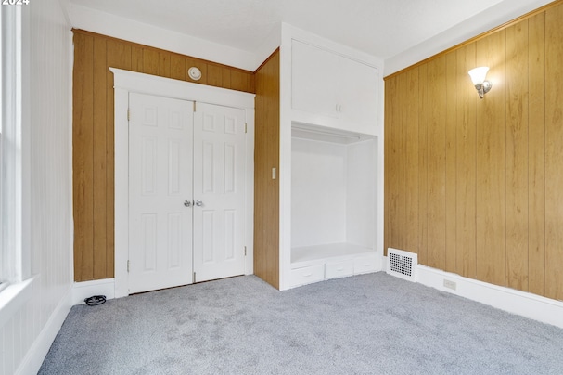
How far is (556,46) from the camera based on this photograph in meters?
2.14

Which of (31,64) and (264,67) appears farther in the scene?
(264,67)

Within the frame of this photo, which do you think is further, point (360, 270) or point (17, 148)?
point (360, 270)

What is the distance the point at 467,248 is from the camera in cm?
271

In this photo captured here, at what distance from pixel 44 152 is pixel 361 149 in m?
3.49

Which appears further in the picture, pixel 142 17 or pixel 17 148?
pixel 142 17

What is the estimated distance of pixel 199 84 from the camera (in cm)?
311

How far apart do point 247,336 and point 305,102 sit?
239cm

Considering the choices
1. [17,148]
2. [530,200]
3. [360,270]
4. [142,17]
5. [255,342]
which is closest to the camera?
[17,148]

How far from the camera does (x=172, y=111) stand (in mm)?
2983

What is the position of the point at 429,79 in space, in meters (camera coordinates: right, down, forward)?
(1.72, -1.25, 3.09)

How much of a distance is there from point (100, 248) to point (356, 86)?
3442 mm

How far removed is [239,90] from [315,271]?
2420 millimetres

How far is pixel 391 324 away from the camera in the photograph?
6.97 feet

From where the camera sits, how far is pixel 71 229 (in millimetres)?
2514

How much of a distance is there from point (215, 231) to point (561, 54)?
3.60 meters

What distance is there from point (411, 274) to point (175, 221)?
9.24ft

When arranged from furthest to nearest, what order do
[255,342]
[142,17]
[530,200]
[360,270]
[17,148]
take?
[360,270] → [142,17] → [530,200] → [255,342] → [17,148]

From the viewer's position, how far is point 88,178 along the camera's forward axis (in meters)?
2.61

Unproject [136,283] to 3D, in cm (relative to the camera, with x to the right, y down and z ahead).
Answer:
(-150, 100, 277)

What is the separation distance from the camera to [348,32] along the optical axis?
119 inches

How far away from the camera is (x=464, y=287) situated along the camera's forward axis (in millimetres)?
2685

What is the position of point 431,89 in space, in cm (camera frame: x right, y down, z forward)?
(173, -112, 306)
